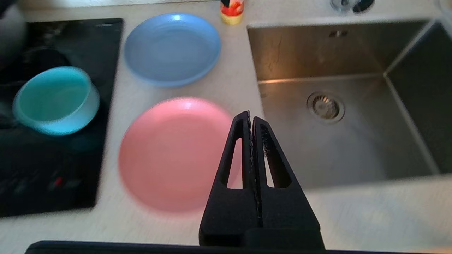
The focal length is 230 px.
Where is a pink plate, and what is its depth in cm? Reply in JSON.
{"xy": [177, 155], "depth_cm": 39.3}
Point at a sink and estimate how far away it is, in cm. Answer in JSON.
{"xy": [406, 116], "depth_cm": 68.4}
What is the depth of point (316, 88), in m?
0.721
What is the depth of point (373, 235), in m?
0.338
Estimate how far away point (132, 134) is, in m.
0.383
